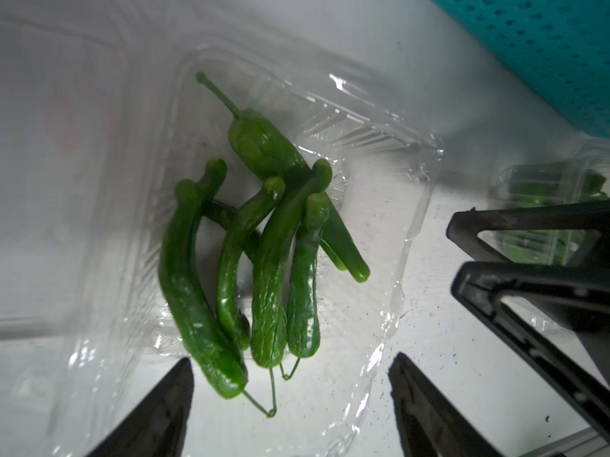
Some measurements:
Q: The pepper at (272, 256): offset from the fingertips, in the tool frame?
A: left 0.7 centimeters, up 2.2 centimeters, forward 3.8 centimeters
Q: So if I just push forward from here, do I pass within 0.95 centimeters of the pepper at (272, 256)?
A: no
